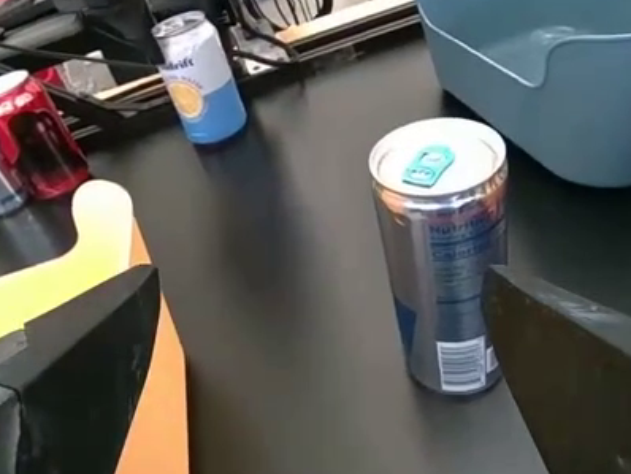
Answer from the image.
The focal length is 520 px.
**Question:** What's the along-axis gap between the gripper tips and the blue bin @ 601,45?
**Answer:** 18.6 centimetres

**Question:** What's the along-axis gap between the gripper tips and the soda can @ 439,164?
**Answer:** 10.1 centimetres

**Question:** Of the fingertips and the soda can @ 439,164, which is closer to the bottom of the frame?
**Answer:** the fingertips

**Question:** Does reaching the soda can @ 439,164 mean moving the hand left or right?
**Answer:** right

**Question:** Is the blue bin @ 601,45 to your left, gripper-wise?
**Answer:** no

